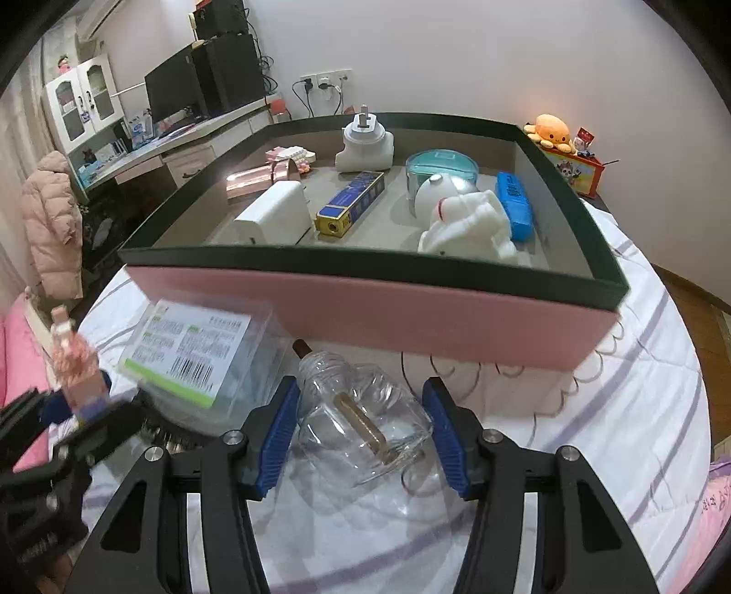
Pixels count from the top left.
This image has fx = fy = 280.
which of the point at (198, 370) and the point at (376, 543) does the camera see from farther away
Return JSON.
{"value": "point at (198, 370)"}
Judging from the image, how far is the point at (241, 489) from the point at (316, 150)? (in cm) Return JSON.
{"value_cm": 31.9}
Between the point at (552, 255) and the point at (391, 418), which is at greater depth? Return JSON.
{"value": "point at (552, 255)"}
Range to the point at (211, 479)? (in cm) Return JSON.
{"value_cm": 5.6}
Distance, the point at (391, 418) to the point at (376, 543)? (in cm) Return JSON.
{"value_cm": 5.4}
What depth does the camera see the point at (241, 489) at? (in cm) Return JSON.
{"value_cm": 6.0}
